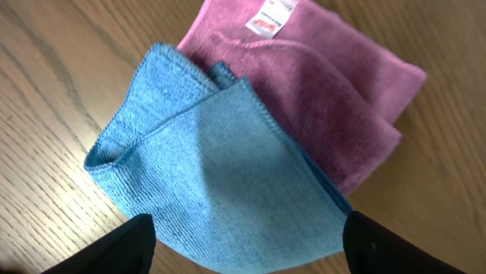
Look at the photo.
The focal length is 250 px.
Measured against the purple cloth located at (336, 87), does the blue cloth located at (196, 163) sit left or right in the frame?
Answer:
left
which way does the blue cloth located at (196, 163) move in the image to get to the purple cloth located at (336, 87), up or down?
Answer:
up
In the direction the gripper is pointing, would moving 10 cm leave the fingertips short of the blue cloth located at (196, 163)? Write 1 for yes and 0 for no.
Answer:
0
